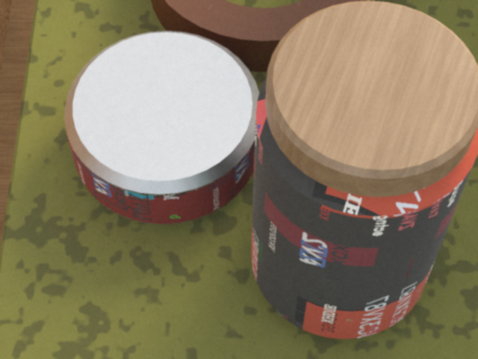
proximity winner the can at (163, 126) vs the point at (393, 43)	the point at (393, 43)
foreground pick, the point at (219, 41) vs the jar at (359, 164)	the jar at (359, 164)
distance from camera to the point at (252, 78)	435 mm
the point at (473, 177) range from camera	448 mm
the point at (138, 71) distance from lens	434 mm
